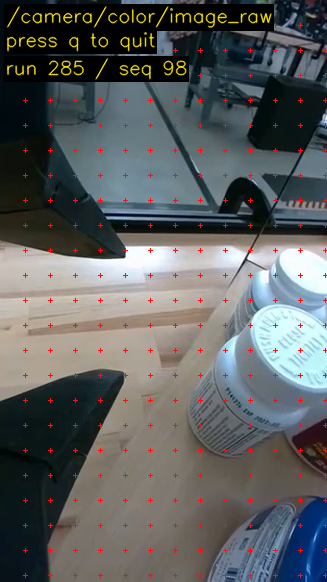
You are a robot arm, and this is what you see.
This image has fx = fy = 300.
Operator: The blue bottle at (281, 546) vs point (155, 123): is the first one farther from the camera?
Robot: nope
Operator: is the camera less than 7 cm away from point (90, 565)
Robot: nope
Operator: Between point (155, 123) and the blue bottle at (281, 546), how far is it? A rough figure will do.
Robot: 322 cm
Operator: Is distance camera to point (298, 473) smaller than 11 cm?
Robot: nope
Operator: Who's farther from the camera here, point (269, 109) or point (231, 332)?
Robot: point (269, 109)
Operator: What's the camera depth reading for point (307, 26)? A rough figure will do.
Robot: 278 cm
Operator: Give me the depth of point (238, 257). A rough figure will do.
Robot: 39 cm
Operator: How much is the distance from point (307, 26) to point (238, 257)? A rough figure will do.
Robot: 369 cm
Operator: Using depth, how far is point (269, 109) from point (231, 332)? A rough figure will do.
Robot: 314 cm
